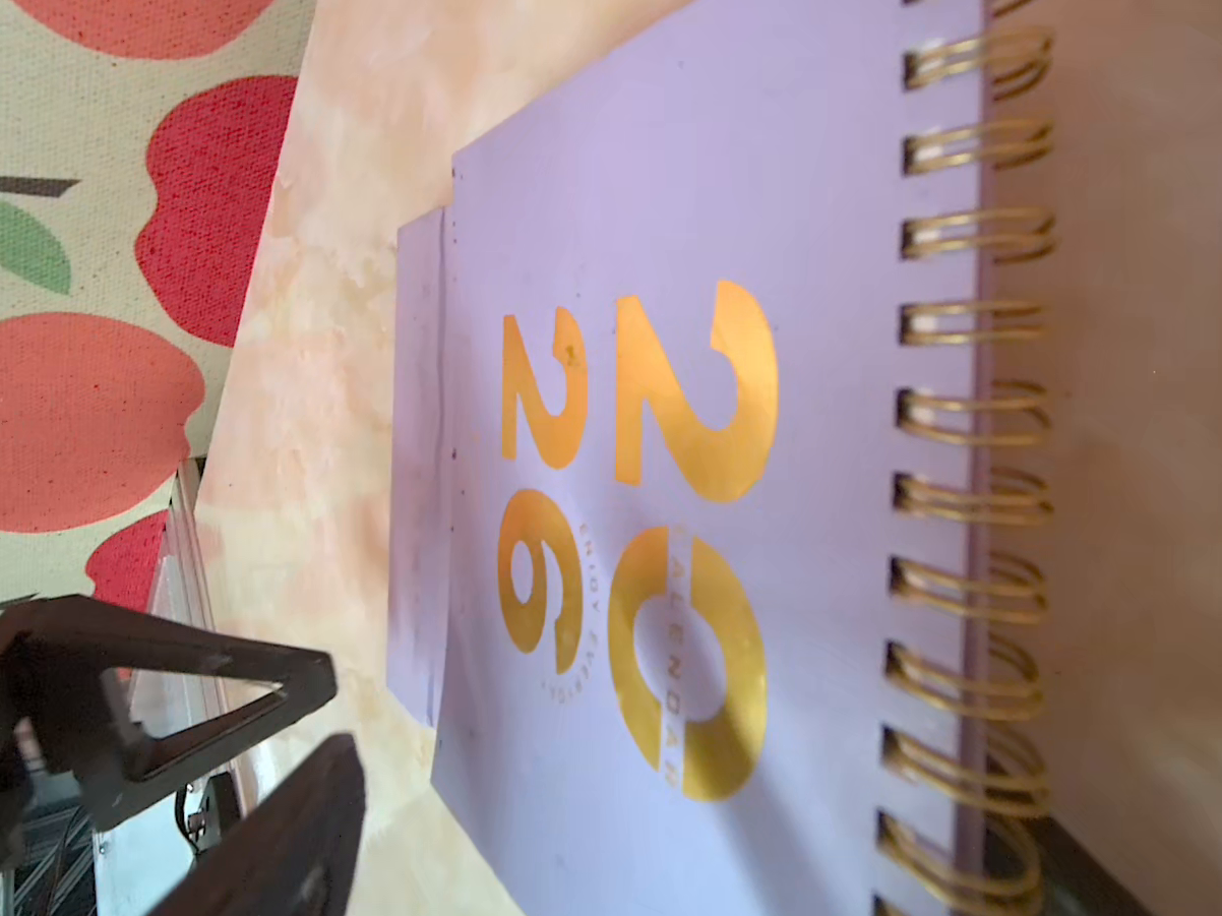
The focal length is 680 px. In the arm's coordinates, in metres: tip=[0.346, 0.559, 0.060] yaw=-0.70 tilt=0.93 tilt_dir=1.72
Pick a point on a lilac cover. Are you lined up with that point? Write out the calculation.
Lilac cover: at (710, 163)
Where the gripper would land if lowered straight down: (689, 755)
Offset right in the image ~ 0.008 m
Offset up in the image ~ 0.082 m
Image right, in the arm's axes = (cos(yaw), sin(yaw)) = (cos(-0.70), sin(-0.70)) = (0.765, -0.644)
Image up, in the arm's axes = (-sin(yaw), cos(yaw)) = (0.644, 0.765)
Move = offset right * image right + offset up * image up = 0.008 * (0.765, -0.644) + 0.082 * (0.644, 0.765) = (0.059, 0.058) m
Target = tip + move = (0.346, 0.559) + (0.059, 0.058) = (0.405, 0.617) m
Length of the move = sqrt(0.059**2 + 0.058**2) = 0.083 m
Lined up (within 0.02 m)? 0.083 >= 0.02, so no
